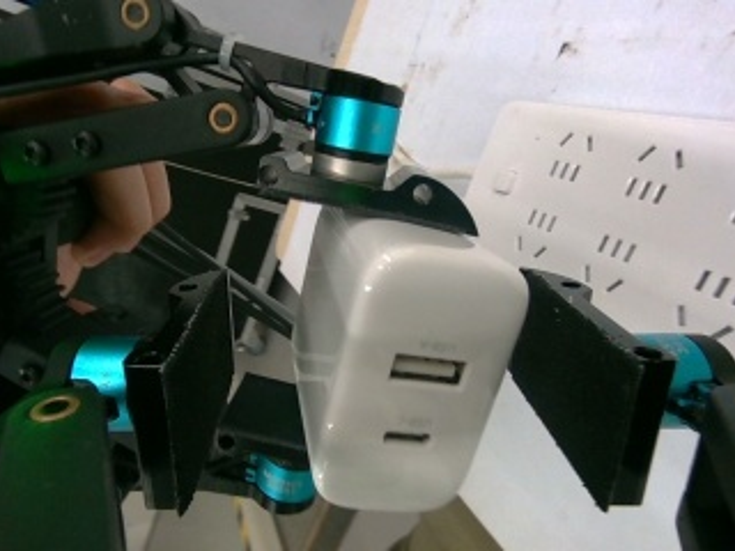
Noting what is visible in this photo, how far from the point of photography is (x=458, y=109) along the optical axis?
1.210 feet

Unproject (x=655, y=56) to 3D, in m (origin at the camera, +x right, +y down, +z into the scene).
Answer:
(0.136, -0.105, 0.250)

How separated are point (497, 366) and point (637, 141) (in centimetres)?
19.0

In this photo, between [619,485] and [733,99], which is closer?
[619,485]

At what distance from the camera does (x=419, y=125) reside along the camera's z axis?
1.330 feet

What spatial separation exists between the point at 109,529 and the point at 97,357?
0.044 metres

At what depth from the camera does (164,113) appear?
0.072 meters

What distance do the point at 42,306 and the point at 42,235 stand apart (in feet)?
0.045

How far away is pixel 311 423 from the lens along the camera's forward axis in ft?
0.242

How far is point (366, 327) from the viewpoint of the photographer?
2.44 inches

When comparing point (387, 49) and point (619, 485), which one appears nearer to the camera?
point (619, 485)

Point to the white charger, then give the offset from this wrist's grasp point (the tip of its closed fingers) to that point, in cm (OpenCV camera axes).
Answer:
[409,379], offset (0.7, 0.7, -4.7)

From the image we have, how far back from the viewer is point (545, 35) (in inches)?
12.26

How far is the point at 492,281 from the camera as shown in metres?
0.064

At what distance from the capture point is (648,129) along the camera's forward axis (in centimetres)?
21.4

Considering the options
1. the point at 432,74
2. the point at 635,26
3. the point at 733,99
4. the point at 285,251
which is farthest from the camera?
the point at 285,251

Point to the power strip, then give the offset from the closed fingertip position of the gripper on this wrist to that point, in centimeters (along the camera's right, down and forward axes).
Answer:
[662, 196], offset (11.6, -3.7, 9.2)

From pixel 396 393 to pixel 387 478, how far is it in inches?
0.55

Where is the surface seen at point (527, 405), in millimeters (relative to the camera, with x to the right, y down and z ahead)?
(83, 68, 271)
